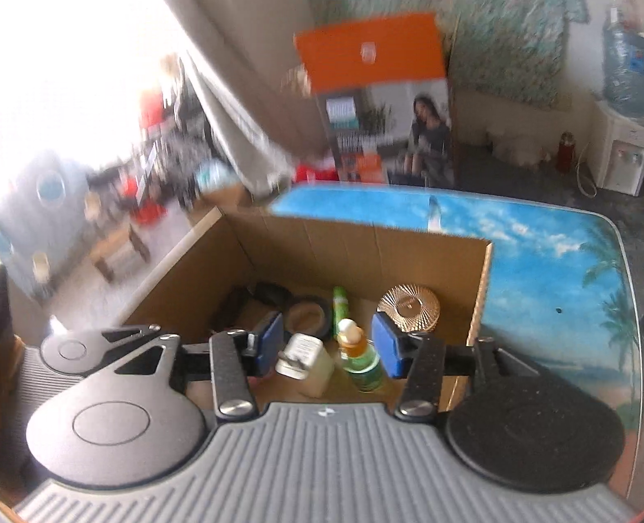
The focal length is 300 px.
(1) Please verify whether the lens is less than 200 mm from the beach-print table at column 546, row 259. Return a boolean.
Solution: False
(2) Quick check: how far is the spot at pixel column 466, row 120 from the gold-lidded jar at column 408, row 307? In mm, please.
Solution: 1474 mm.
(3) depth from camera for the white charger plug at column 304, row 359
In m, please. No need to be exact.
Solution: 0.27 m.
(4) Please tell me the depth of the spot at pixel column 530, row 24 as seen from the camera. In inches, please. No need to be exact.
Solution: 31 in.
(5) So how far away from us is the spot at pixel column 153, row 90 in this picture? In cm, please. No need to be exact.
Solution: 156 cm.
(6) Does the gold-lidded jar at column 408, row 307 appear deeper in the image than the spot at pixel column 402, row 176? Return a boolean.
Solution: False
